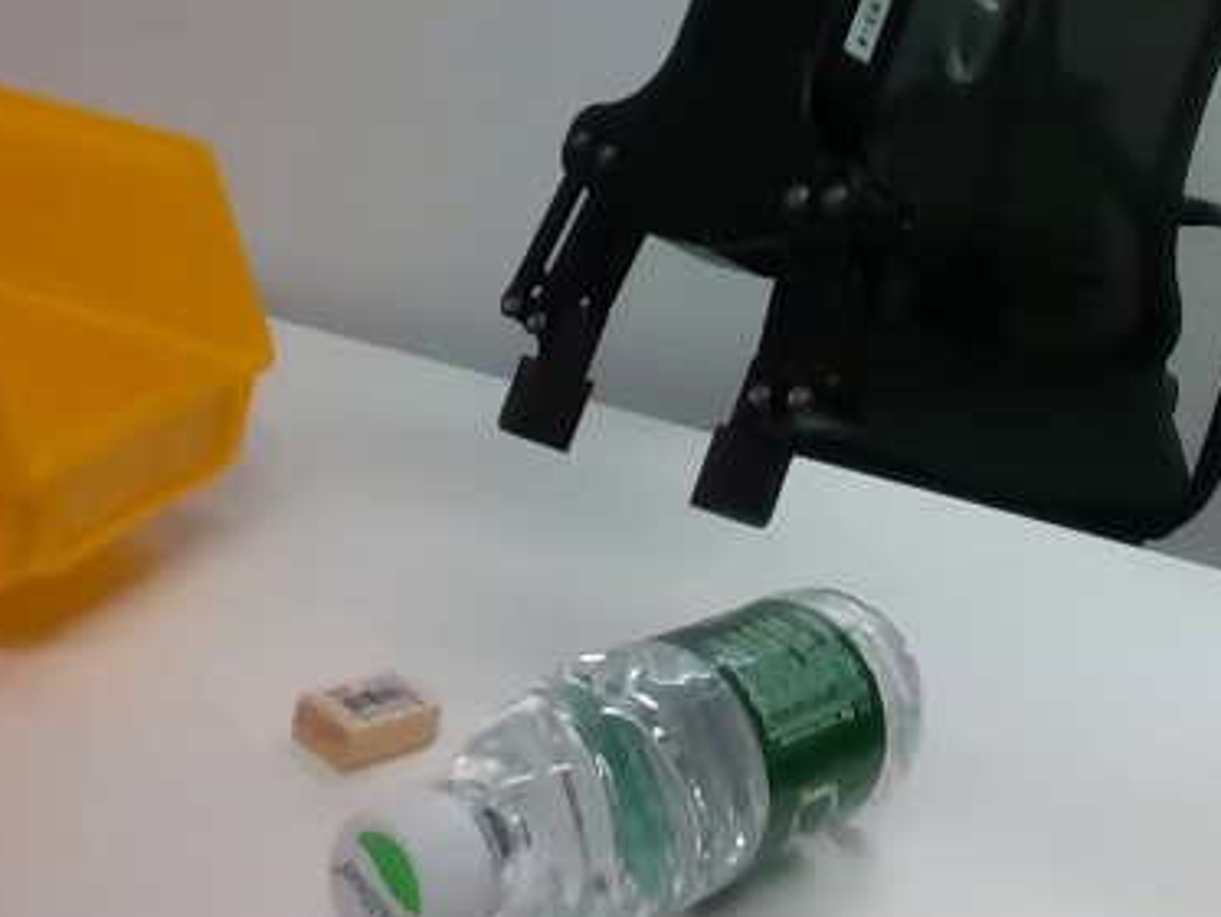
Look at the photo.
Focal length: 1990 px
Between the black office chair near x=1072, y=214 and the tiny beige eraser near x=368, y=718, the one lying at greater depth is the black office chair.
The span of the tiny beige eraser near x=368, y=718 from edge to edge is 2 centimeters.
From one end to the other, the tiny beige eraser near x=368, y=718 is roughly 4 centimeters.
